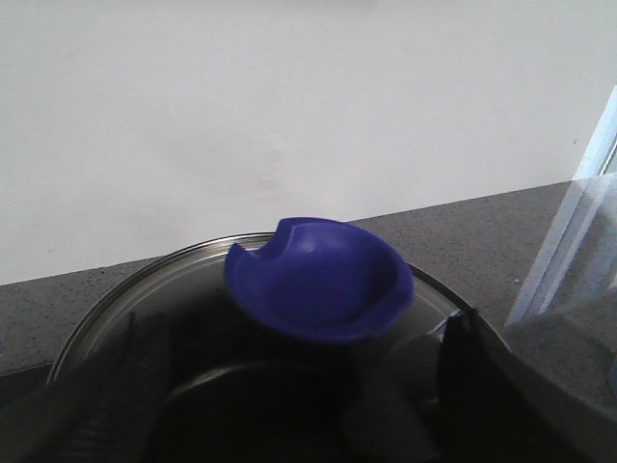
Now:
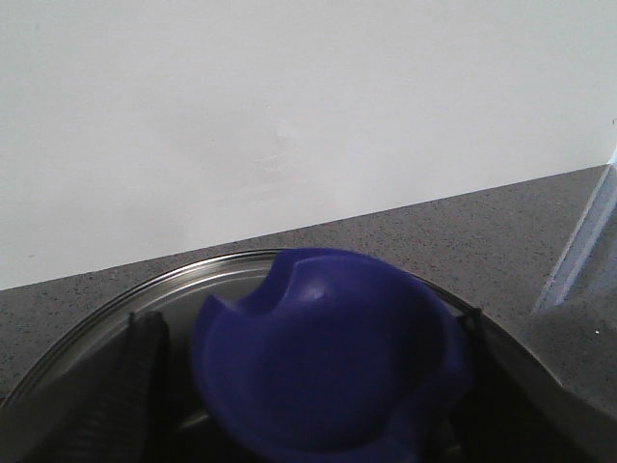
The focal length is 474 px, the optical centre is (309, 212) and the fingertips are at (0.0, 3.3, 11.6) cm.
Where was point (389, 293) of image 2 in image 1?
[361, 248]
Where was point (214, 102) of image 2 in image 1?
[215, 119]
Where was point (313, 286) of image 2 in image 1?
[307, 243]
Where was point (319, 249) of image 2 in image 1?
[310, 218]
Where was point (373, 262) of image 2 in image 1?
[350, 228]
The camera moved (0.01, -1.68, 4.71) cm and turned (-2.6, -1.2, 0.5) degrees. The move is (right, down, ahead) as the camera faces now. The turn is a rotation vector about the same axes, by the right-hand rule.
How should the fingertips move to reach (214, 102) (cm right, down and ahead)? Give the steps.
In image 1: (215, 119)
Lens distortion: small
Corrected for the turn = (215, 119) rotated by (2.6, 1.2, -0.5) degrees = (223, 98)
Disparity in x = 223 − 214 = 9 px, too small to triangulate
Estimated depth ≈ 34.9 cm
Right of the camera = (x − centre x) × depth / focal length = (214 − 309) × 34.9 / 474 = -7.0 cm
Down from the camera = (y − centre y) × depth / focal length = (102 − 212) × 34.9 / 474 = -8.1 cm
From the fingertips = (right, down, depth) − fingertips = (-7.0, -8.1, 34.9) − (0.0, 3.3, 11.6) = (-7.0, -11.4, 23.3) cm
Between the fingers? no
